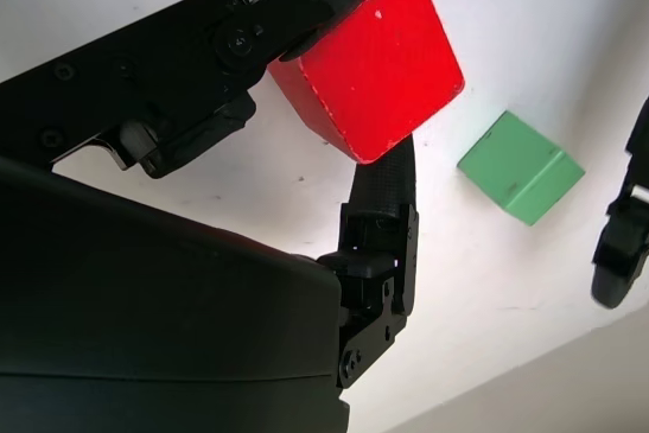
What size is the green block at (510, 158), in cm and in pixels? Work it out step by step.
True span ≈ 6.2 cm
Endpoints: (484, 134), (556, 201)
Span in pixels = √((556 − 484)² + (201 − 134)²) = 98 px
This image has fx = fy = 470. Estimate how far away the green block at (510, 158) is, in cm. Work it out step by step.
Distance = focal length × true span ÷ span in pixels = 470 × 6.2 ÷ 98 = 29.7 cm
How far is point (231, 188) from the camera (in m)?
0.242
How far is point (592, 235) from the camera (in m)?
0.502
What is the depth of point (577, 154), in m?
0.376
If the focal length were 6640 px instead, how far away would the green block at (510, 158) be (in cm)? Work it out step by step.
Distance = focal length × true span ÷ span in pixels = 6640 × 6.2 ÷ 98 = 420.1 cm
